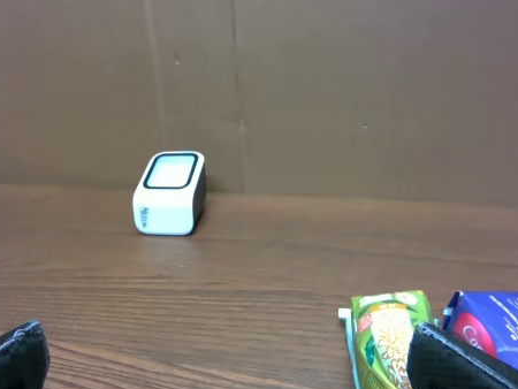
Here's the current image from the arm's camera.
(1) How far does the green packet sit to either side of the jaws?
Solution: Should be 10.8 centimeters right.
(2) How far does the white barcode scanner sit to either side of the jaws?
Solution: Should be 8.3 centimeters left.
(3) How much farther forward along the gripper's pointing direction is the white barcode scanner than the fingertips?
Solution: I'd say 40.7 centimeters.
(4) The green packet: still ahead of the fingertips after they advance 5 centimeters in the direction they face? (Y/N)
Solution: Y
